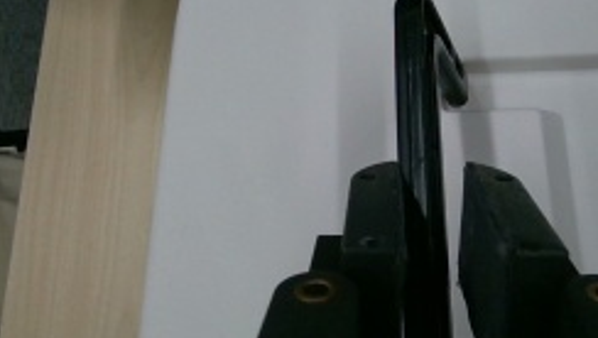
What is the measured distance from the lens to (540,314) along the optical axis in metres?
0.070

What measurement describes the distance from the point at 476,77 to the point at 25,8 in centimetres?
131.6

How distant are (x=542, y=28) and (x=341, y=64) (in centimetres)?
6.1

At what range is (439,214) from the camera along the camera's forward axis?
9.3cm

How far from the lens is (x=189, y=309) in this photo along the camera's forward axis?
144 millimetres

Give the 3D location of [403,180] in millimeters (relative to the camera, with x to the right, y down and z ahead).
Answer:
(19, 2, 93)

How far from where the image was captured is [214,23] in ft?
0.558

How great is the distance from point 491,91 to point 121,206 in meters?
0.237

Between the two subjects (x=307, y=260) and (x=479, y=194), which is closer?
(x=479, y=194)

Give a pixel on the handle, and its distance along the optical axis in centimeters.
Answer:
(422, 177), 9.5 centimeters

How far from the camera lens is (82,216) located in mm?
325

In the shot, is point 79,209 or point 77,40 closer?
point 79,209

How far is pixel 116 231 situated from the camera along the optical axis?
318 mm

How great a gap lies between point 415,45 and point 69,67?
30.6 cm

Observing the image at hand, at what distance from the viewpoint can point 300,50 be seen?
0.530ft

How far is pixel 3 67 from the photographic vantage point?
1.217 meters

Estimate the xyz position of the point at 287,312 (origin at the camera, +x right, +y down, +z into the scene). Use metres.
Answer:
(-0.001, 0.017, 0.066)

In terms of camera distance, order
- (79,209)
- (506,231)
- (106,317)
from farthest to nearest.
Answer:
1. (79,209)
2. (106,317)
3. (506,231)
